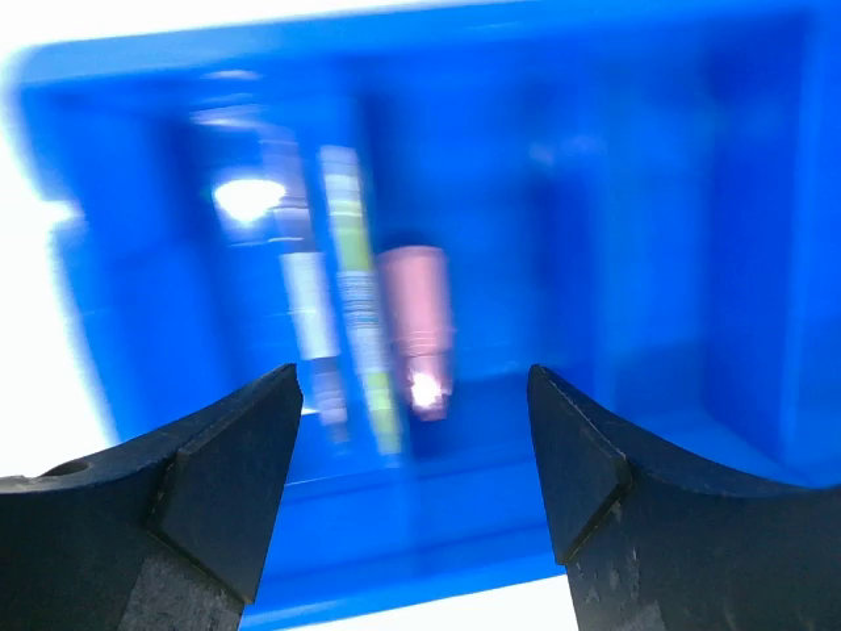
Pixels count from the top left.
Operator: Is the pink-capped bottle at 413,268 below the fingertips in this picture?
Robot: no
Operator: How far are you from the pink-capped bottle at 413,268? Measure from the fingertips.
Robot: roughly 8.7 cm
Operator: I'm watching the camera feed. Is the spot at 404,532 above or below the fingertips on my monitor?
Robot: below
